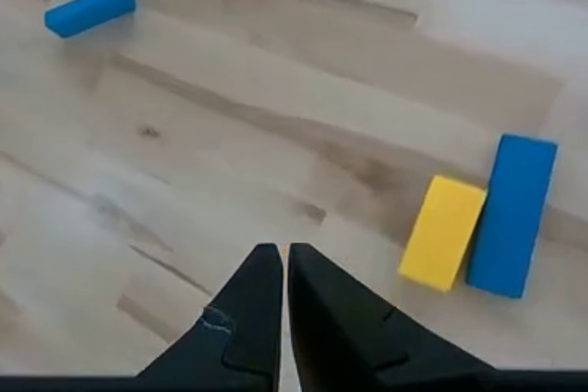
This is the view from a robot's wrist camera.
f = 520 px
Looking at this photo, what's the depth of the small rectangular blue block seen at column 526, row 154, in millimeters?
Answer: It's about 291 millimeters away.
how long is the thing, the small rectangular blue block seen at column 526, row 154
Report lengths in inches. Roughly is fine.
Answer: Probably 4 inches.
